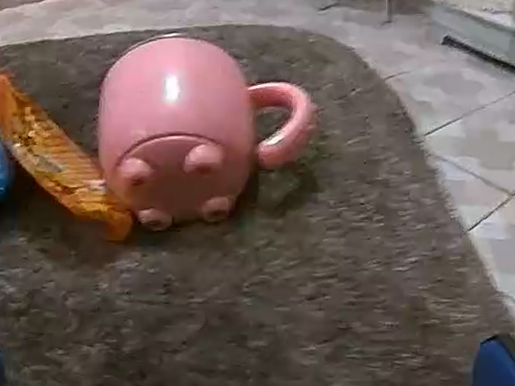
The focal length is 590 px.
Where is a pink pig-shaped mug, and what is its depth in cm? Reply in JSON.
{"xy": [177, 99], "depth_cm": 26.0}
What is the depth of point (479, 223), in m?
1.133
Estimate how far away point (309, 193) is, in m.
0.290
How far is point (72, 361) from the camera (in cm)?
20.4
